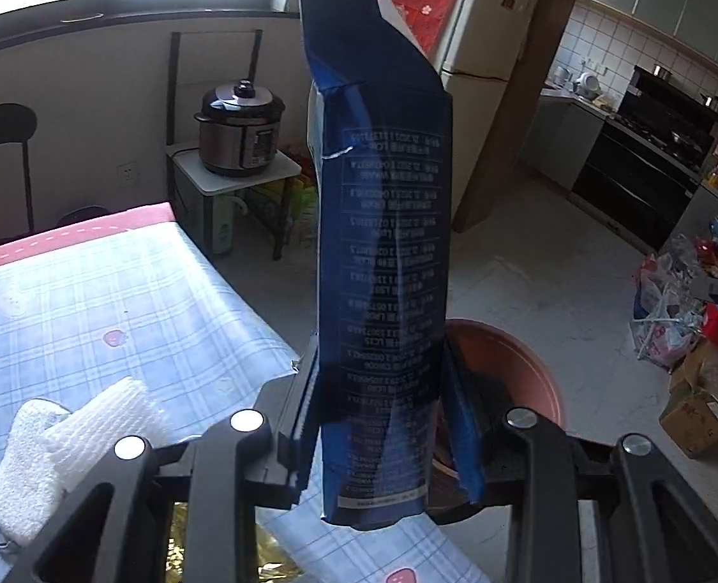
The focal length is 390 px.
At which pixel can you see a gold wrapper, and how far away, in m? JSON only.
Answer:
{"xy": [273, 560], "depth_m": 0.244}

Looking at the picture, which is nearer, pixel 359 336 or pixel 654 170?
pixel 359 336

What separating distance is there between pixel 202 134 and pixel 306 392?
1.233m

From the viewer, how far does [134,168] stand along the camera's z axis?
1.246 m

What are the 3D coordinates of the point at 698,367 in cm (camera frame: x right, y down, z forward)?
(151.8, 39.8, 126.5)

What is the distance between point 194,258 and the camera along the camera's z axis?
19.02 inches

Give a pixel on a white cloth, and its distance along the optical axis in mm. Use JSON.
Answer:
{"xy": [69, 441], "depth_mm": 223}

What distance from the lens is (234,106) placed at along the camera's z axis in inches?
40.05

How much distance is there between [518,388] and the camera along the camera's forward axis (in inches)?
21.68

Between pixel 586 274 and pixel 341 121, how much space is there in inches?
94.50

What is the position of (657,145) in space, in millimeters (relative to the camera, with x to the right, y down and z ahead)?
(2181, -1012, 2115)

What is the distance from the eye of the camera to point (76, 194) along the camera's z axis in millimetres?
1121

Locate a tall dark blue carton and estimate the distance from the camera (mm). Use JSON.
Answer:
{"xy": [382, 237], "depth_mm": 92}

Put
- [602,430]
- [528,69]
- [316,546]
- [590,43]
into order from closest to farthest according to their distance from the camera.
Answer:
[316,546]
[602,430]
[528,69]
[590,43]

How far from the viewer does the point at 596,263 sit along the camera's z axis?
2192 mm

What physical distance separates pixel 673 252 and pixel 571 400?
1588 millimetres

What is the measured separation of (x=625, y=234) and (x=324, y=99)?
3.245 metres

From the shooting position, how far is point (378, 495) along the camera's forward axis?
105 millimetres

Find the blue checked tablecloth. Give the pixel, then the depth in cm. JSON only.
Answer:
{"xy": [63, 314], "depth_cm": 37.3}

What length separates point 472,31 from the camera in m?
1.098

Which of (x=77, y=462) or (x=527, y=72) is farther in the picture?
(x=527, y=72)
